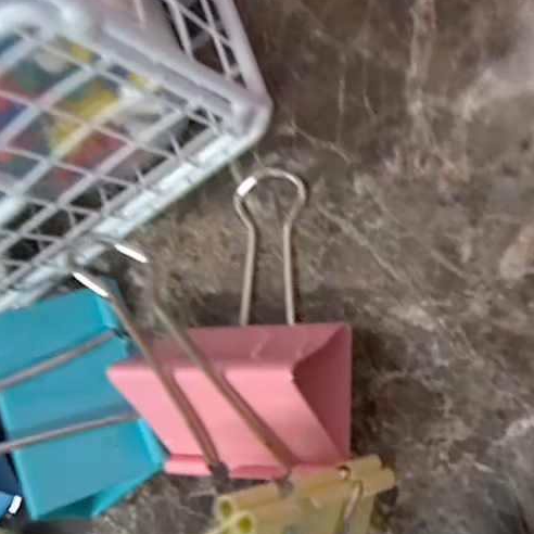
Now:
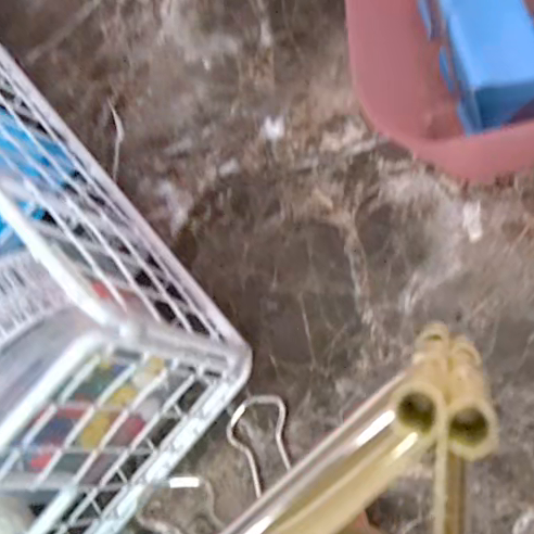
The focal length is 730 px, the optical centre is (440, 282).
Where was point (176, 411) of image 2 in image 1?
[161, 147]
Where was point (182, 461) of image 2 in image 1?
[169, 208]
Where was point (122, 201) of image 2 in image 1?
out of view
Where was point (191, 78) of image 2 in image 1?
out of view
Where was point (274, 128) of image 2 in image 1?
out of view
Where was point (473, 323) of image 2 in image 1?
out of view
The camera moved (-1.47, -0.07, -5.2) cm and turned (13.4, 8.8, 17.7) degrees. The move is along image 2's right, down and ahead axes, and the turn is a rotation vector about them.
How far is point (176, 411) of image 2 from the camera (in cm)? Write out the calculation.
Same point in image 1: (161, 147)
Lens distortion: small, but non-square pixels can throw off triangulation
Estimated depth: about 22.2 cm
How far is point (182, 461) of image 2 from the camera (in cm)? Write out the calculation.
Same point in image 1: (169, 208)
Lens distortion: small, but non-square pixels can throw off triangulation
Estimated depth: about 23.3 cm
